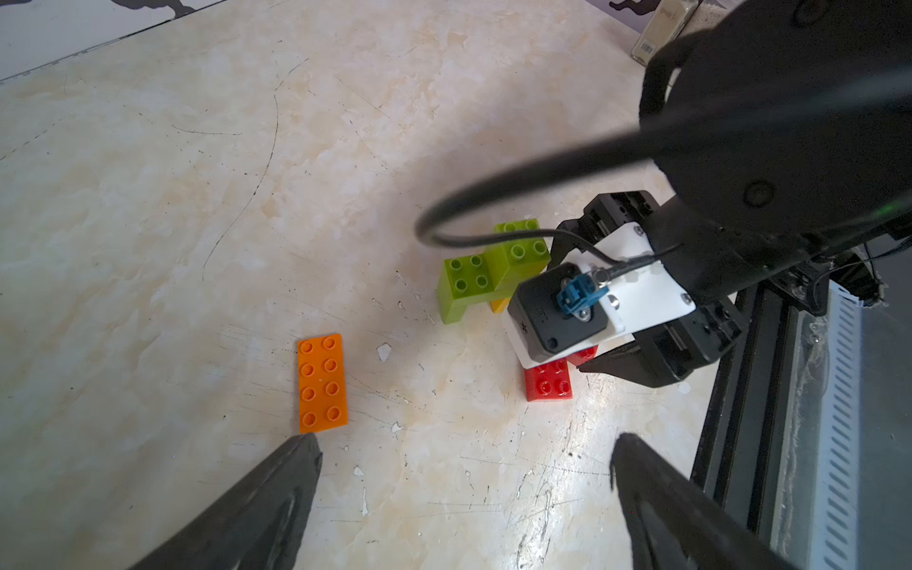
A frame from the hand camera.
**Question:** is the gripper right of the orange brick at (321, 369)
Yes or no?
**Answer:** Yes

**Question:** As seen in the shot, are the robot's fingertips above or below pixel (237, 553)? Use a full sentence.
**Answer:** In the shot, the robot's fingertips are above pixel (237, 553).

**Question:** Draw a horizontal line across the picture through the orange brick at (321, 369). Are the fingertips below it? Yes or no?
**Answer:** Yes.

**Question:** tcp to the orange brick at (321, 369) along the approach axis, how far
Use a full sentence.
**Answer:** The approach-axis offset between the TCP and the orange brick at (321, 369) is 12.1 centimetres.

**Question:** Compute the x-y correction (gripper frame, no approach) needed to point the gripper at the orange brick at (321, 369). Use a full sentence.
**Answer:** In the tool frame, pointing the fingers straight at the orange brick at (321, 369) calls for a shift of 10.4 centimetres to the left and 8.2 centimetres down.

